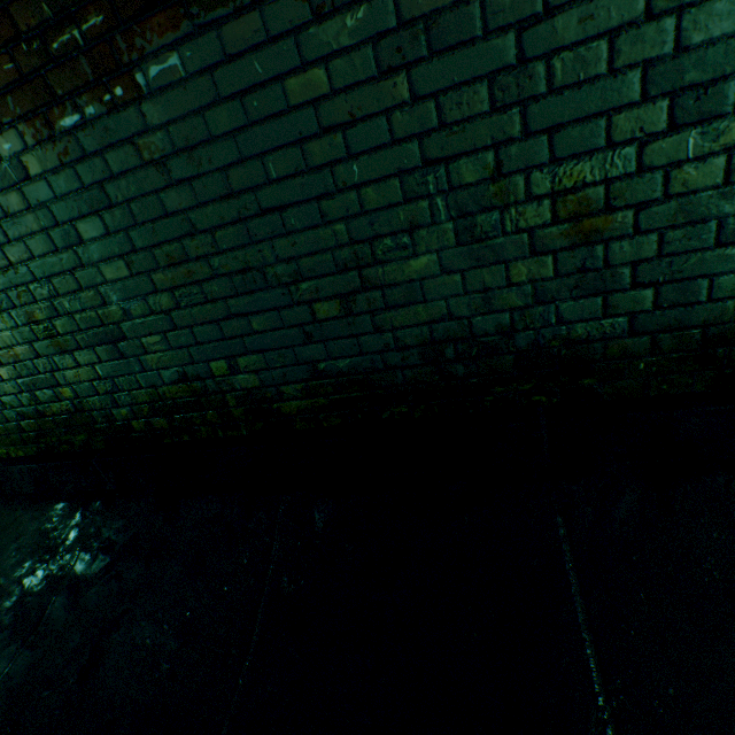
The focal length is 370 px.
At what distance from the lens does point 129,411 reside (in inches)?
82.6

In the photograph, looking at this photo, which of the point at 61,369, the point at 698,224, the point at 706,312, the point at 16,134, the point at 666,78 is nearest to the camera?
the point at 666,78

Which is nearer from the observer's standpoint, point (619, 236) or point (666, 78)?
point (666, 78)

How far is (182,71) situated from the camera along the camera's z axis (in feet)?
4.05

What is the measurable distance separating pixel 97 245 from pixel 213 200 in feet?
2.08

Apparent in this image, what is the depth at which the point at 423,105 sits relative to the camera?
1.15 metres

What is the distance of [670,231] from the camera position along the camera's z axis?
3.89 ft

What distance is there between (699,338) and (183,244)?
202cm

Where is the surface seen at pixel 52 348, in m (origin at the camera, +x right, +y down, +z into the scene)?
(-1.70, -0.10, 1.98)

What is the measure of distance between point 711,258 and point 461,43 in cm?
104

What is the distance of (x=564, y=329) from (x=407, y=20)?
1119 millimetres

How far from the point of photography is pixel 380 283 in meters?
1.45

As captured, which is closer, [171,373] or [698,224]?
[698,224]

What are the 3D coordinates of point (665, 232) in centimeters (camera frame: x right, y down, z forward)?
(96, -44, 119)

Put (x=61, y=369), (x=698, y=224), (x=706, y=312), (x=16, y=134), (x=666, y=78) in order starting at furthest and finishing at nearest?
(x=61, y=369) > (x=16, y=134) > (x=706, y=312) > (x=698, y=224) > (x=666, y=78)

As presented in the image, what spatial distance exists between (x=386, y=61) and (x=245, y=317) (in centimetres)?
107

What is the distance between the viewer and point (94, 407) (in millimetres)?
2137

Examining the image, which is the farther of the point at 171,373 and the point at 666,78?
the point at 171,373

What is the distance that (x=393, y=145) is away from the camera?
122cm

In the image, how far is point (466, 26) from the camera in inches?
41.1

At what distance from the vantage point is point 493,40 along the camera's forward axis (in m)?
1.05

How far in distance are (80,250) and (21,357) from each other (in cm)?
90

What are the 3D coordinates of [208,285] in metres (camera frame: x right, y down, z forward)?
(-0.70, -0.36, 1.61)
